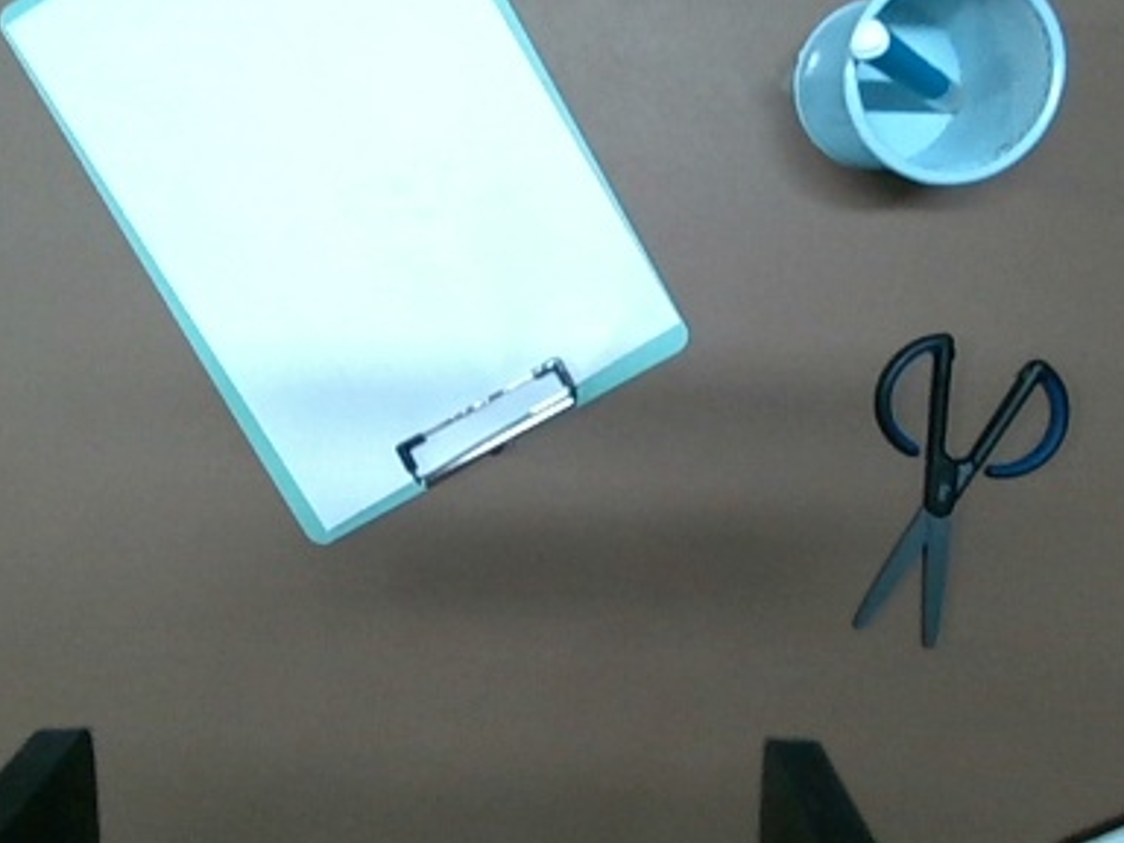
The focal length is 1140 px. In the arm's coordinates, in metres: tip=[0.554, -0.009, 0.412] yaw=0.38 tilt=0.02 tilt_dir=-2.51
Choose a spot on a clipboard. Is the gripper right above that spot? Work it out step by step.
Clipboard: at (294, 83)
Spot straight below the gripper: (500, 373)
Offset right in the picture: about -0.098 m
Offset up in the picture: about 0.145 m
Picture right, in the arm's axes = (cos(yaw), sin(yaw)) = (cos(0.38), sin(0.38)) = (0.929, 0.371)
Picture up, in the arm's axes = (-sin(yaw), cos(yaw)) = (-0.371, 0.929)
Move = offset right * picture right + offset up * picture up = -0.098 * (0.929, 0.371) + 0.145 * (-0.371, 0.929) = (-0.145, 0.098) m
New position = tip + move = (0.554, -0.009) + (-0.145, 0.098) = (0.409, 0.089) m
Length of the move = sqrt((-0.145)^2 + 0.098^2) = 0.175 m
Lined up (within 0.02 m)? 0.175 >= 0.02, so no
